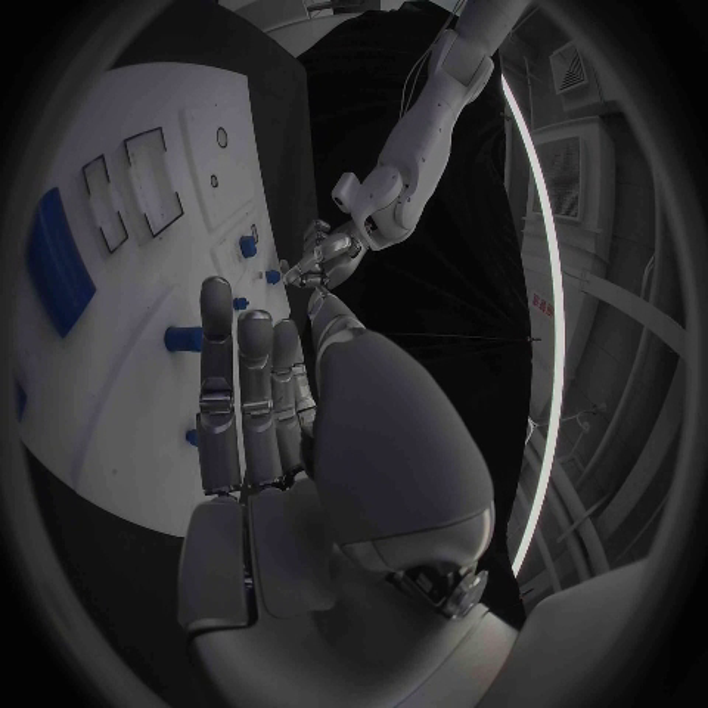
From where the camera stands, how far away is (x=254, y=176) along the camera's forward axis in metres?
0.24

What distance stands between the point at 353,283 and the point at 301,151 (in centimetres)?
49.1

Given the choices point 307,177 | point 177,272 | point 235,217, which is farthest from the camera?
point 307,177

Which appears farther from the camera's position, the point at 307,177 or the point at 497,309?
the point at 497,309

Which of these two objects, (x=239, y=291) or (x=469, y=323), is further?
(x=469, y=323)

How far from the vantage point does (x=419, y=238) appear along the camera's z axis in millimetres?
822

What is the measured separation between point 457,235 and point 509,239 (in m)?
0.43

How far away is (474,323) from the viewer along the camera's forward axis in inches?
33.43

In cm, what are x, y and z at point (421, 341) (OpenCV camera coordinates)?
(32.5, -4.3, 85.8)

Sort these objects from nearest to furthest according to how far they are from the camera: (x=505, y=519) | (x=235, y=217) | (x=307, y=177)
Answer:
(x=235, y=217) < (x=307, y=177) < (x=505, y=519)

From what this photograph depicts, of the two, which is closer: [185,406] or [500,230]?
[185,406]

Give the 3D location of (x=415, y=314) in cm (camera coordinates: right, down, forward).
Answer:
(29.9, -13.8, 85.7)

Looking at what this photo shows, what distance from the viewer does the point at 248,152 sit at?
0.21 meters

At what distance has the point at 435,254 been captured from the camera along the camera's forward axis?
2.728 feet

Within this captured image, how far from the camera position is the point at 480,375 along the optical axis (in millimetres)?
837

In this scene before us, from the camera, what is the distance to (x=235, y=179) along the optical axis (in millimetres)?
195

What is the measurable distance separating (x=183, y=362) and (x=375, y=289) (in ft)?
2.60

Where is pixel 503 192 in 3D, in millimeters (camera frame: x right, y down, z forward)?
(995, -826, 885)

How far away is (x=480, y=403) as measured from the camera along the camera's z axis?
82.8 cm

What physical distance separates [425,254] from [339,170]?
0.47 metres

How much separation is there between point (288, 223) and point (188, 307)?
0.32 metres

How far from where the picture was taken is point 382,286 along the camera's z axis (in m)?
0.85

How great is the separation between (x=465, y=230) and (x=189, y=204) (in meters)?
1.09
